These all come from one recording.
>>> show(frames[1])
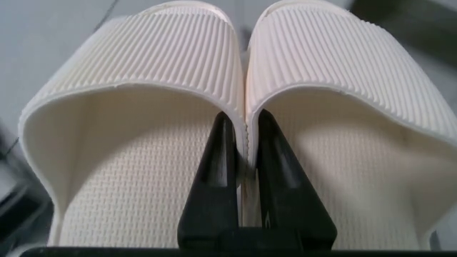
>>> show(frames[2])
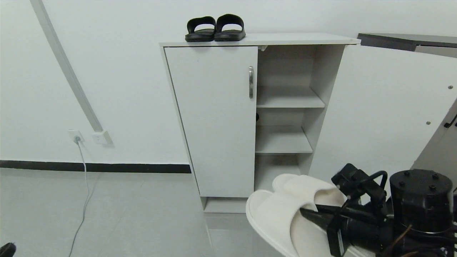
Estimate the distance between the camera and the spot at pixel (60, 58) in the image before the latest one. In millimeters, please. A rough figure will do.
867 millimeters
